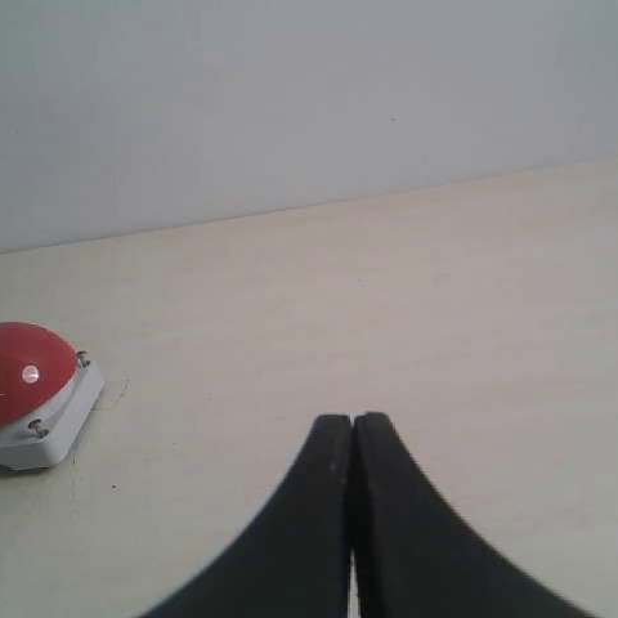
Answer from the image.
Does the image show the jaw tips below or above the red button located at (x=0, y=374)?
below
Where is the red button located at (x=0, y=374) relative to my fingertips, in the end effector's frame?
20.3 centimetres to the left, 11.0 centimetres down, 23.8 centimetres forward
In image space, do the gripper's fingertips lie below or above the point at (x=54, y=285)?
below
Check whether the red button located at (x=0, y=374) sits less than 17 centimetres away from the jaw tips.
no
